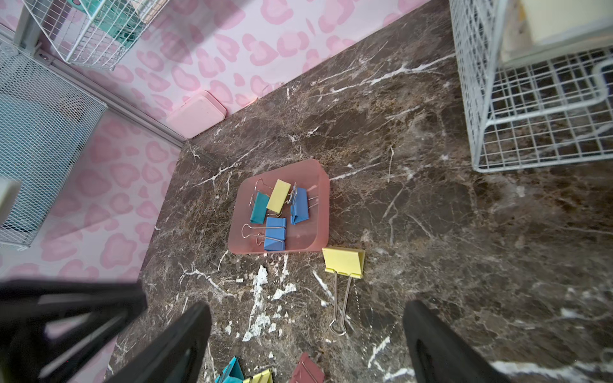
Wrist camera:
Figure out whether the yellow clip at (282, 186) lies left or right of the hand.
left

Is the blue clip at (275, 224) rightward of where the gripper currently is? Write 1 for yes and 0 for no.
0

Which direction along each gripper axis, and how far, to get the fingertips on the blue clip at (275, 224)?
left: 1.9 inches, down: 4.5 inches, forward: 9.1 inches

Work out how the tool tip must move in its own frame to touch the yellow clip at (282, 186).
left: 1.6 inches, down: 2.6 inches, forward: 10.5 inches

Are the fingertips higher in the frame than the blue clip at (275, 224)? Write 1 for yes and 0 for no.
0

